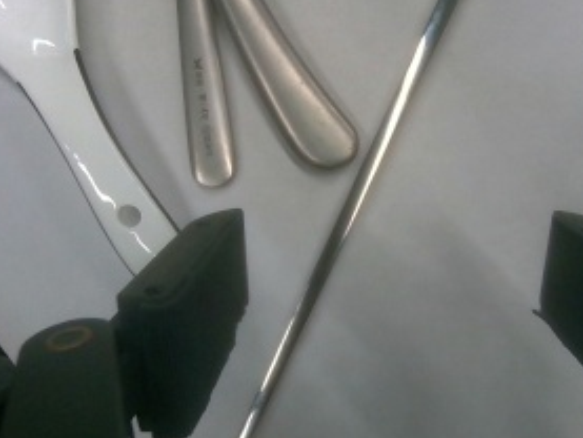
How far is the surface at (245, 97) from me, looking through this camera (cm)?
I'd estimate 13.9 cm.

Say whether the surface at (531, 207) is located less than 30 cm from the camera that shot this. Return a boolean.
true

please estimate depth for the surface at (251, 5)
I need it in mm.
Around 140 mm.

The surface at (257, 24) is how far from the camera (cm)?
Somewhere near 13.8 cm.

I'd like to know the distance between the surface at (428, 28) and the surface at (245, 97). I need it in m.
I'd say 0.060 m.

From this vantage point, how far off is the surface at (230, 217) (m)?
Around 0.092 m.

